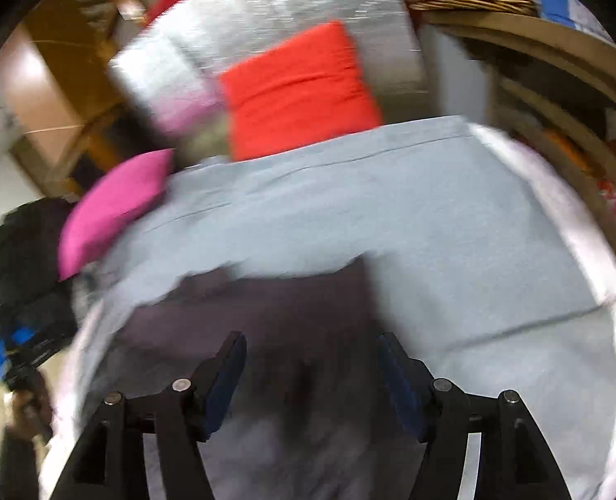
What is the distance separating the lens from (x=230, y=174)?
47.9 centimetres

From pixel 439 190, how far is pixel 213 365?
0.294 m

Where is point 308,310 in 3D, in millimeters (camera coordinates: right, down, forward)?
(1, 56, 231)

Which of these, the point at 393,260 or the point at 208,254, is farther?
the point at 208,254

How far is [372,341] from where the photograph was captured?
192 mm

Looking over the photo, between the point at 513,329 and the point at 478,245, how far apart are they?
0.298 feet

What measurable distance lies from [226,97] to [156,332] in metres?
0.558

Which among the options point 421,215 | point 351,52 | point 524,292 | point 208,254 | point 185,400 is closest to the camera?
point 185,400

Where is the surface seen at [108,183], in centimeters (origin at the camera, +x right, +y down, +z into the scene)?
(-47.7, -17.1, 45.5)

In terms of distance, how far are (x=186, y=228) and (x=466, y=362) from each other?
0.482 m

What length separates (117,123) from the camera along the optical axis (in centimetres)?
64.6

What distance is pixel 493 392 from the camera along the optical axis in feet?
0.415

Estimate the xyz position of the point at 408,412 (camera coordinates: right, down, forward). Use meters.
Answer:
(0.033, 0.052, 0.065)

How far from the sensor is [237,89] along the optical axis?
516mm

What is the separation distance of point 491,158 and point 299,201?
28.6 centimetres

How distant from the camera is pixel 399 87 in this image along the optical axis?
1.742 feet

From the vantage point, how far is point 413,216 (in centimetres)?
26.2

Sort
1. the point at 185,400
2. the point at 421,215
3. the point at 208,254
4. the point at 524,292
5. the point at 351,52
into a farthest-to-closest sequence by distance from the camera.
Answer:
1. the point at 351,52
2. the point at 208,254
3. the point at 421,215
4. the point at 524,292
5. the point at 185,400

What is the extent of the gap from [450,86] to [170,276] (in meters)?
0.776

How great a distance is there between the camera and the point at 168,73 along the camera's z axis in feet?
1.779

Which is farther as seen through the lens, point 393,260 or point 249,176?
point 249,176

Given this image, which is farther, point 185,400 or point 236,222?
point 236,222

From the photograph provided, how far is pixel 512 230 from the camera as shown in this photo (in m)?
0.201
